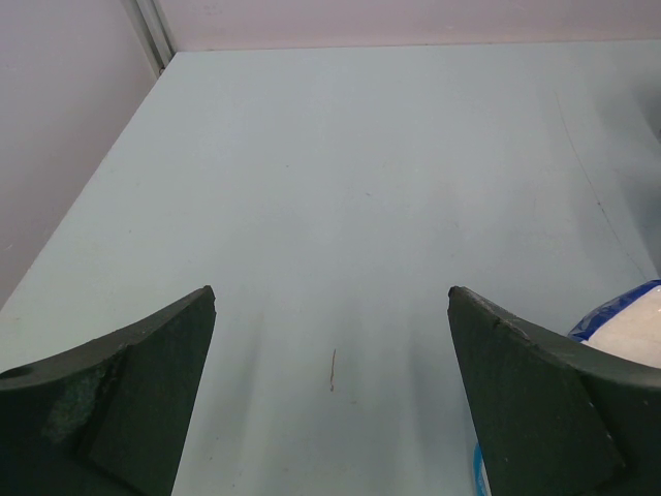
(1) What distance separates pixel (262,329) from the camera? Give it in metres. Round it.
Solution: That's 0.26 metres.
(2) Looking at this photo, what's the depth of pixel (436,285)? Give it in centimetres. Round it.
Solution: The camera is 27 centimetres from pixel (436,285).
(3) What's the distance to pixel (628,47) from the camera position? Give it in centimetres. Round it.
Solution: Roughly 43 centimetres from the viewpoint.
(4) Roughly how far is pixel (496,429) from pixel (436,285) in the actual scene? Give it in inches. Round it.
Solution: Straight line: 7 inches.
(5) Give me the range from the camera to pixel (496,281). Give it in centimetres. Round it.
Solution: 27 centimetres or so.
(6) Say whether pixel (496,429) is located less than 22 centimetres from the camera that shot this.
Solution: yes
